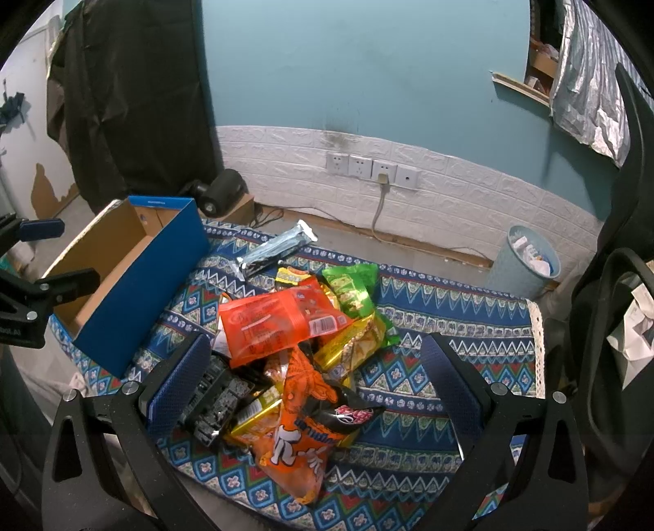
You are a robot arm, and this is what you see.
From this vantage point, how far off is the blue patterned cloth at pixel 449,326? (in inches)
13.6
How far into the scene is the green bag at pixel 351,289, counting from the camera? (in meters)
0.324
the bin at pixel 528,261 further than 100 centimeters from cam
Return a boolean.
False
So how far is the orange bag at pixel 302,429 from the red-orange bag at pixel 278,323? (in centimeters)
12.4
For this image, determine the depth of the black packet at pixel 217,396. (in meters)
0.217
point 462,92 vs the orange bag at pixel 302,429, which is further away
point 462,92
